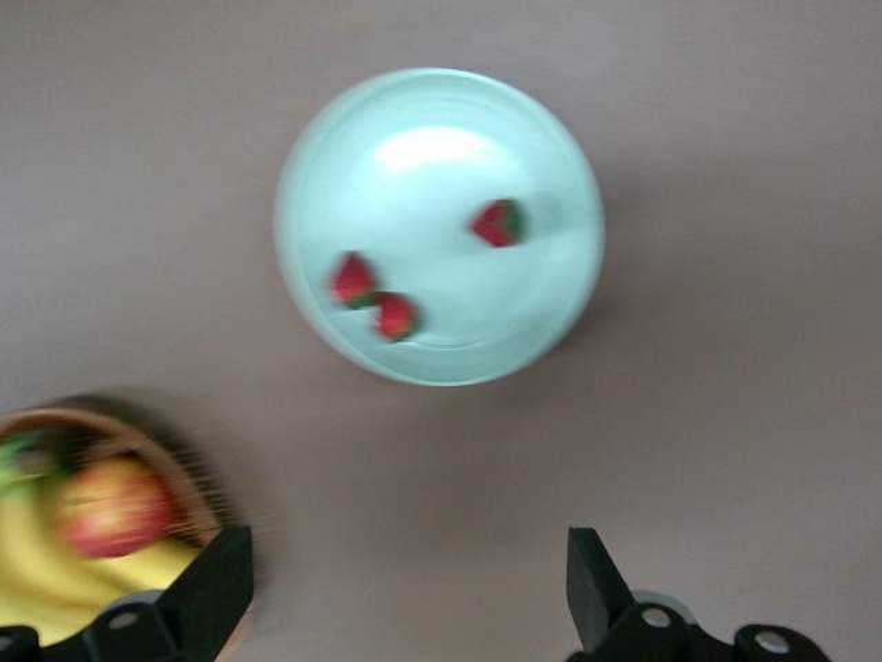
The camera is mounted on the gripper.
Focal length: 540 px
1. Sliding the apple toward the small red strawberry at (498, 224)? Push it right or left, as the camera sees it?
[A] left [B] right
B
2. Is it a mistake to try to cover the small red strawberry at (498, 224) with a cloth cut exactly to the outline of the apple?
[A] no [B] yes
A
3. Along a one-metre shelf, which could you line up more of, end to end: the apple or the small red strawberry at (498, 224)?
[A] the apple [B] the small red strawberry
B
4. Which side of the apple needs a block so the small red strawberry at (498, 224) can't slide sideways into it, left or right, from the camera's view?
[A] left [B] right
B
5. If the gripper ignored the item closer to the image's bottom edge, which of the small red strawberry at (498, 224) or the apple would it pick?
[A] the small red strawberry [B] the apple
A
